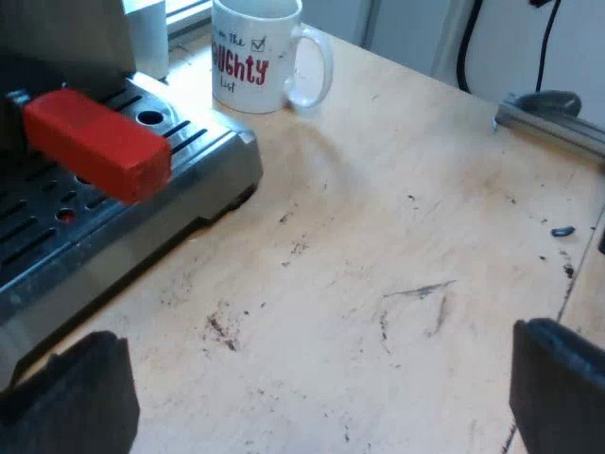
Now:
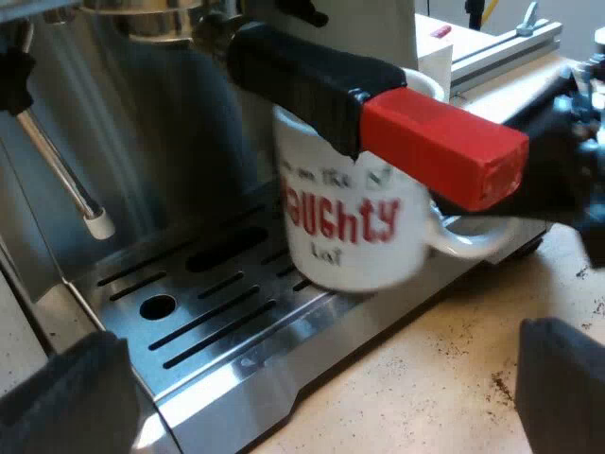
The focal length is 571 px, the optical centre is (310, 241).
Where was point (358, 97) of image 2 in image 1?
[18, 101]
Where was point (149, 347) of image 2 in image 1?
out of view
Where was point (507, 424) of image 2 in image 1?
[218, 357]
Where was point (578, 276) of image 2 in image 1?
[281, 222]
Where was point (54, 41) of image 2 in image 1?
out of view
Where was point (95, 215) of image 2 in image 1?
out of view
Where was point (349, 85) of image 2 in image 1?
[7, 87]
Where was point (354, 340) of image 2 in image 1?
[74, 306]
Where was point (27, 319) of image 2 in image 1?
out of view
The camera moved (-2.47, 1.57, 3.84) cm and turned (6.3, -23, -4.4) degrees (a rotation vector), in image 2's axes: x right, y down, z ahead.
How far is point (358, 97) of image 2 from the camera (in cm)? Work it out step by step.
Match in image 1: (18, 101)
Lens distortion: small
With the camera's turn undone = (18, 101) rotated by (-6.3, 23, 4.4) degrees = (280, 167)
Shift in x = 280 - 358 = -78 px
Pixels from centre = 280 - 310 = -30 px
Depth = (focal length * move right - pixels from centre * move ahead) / shift = (571 * (-2.47) - (-30) * 3.84) / (-78) = (-1410.37 - (-115.2)) / (-78) = -1295.17 / (-78) = 16.6 cm
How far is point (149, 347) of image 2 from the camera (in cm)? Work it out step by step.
Match in image 1: out of view, so can't triangulate
Depth ~ 28.2 cm
